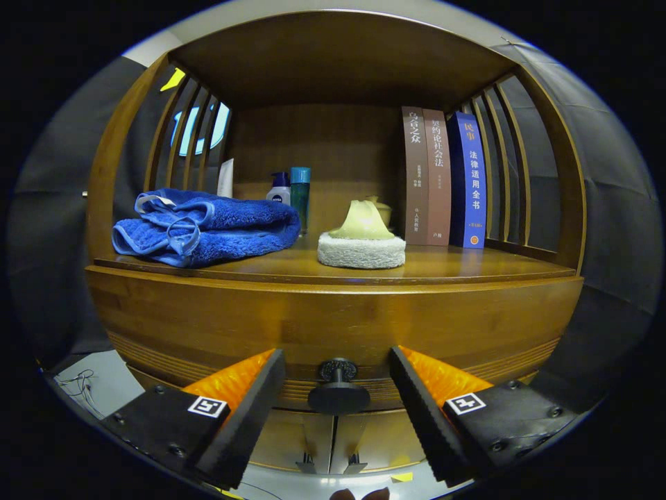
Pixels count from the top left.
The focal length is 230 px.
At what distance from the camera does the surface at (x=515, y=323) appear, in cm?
12.8 centimetres
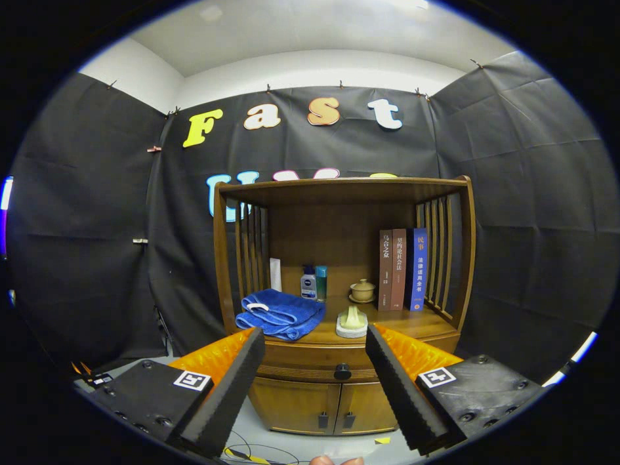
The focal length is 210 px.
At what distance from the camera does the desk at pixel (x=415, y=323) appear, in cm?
45.2 centimetres
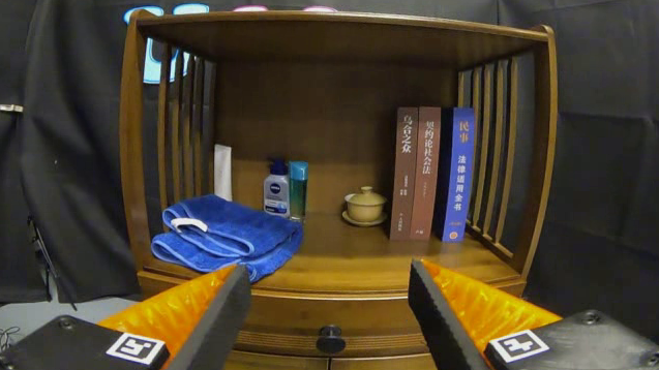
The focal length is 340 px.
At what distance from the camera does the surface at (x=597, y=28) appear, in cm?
65.8 centimetres
